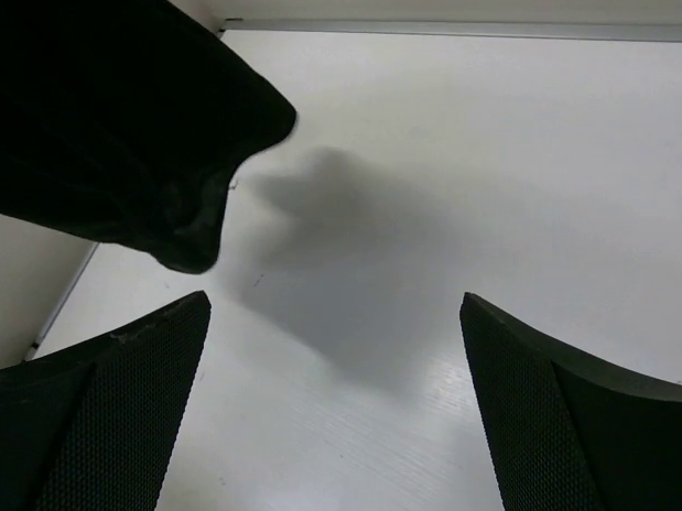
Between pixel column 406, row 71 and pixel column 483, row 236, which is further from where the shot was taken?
pixel column 406, row 71

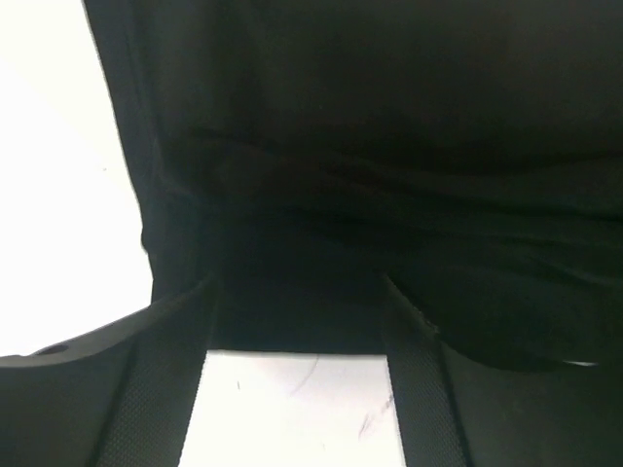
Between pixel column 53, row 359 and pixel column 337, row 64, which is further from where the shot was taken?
pixel column 337, row 64

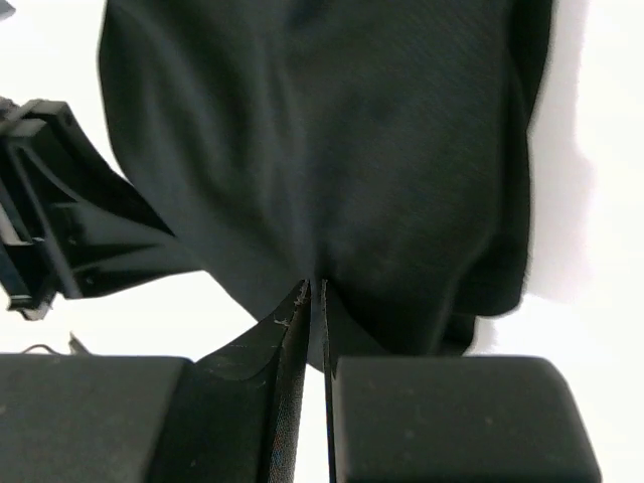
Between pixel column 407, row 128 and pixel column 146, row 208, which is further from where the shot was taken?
pixel column 146, row 208

